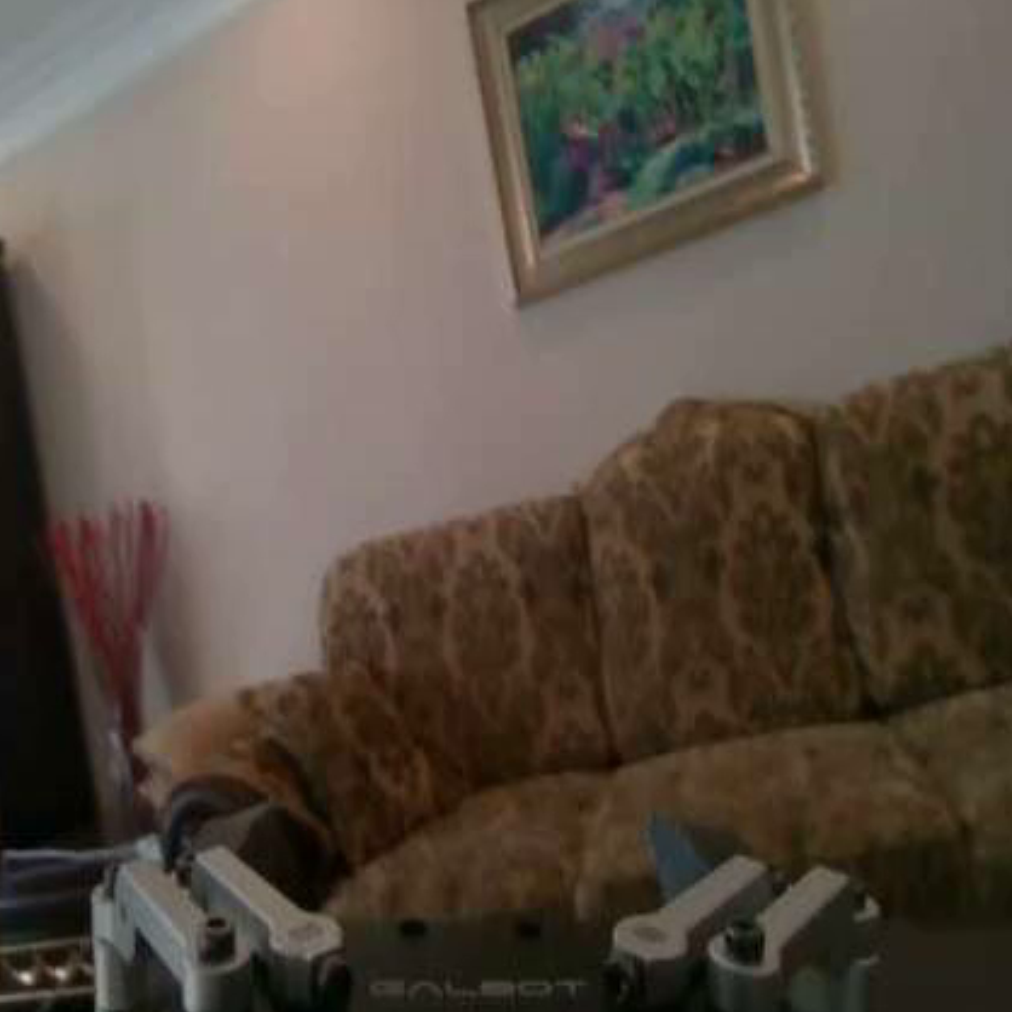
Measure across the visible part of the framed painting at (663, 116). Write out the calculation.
Real size: about 78.9 cm
Edge pixels: (491, 145), (806, 92)
Size in the image = sqrt((806 - 491)^2 + (145 - 92)^2) = 319 px
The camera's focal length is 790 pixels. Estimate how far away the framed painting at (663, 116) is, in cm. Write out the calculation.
Distance from the camera = focal length * real size / size in the image = 790 * 78.9 / 319 = 195.4 cm
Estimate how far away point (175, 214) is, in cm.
260.2
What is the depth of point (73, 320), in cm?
278.4
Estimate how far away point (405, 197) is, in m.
2.30
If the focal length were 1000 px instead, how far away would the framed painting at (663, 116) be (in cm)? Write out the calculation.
Distance from the camera = focal length * real size / size in the image = 1000 * 78.9 / 319 = 247.3 cm
